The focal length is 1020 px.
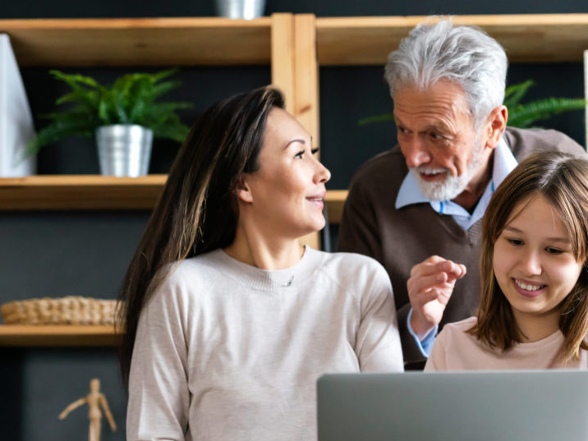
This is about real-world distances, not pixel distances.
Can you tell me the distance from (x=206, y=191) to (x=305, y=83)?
3.46 feet

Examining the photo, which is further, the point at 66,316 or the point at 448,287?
the point at 66,316

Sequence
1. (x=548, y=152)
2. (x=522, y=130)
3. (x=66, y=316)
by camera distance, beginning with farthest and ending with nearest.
(x=66, y=316), (x=522, y=130), (x=548, y=152)

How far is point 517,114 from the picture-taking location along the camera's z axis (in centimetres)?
273

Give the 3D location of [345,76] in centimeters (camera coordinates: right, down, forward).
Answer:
(16, -44, 312)

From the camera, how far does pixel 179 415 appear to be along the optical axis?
1637 millimetres

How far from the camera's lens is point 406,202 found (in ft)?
6.59

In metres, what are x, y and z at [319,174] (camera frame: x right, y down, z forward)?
(0.04, -0.08, 1.76)

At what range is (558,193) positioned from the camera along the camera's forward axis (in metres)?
1.48

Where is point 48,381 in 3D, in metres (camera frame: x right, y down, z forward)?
(-0.73, 0.48, 3.11)

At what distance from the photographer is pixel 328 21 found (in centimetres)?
277

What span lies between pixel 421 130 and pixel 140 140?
1.13m

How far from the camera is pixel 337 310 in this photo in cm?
170

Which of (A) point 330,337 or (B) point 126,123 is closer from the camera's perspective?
(A) point 330,337

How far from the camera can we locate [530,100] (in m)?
3.06

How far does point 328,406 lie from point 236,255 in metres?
0.74

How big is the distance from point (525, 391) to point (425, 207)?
96cm

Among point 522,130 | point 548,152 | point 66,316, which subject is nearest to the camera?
point 548,152

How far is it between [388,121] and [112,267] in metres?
0.95

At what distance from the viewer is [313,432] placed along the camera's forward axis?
1604 millimetres

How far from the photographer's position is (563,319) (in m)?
1.47

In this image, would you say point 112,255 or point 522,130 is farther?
point 112,255

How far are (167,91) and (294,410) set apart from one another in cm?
175
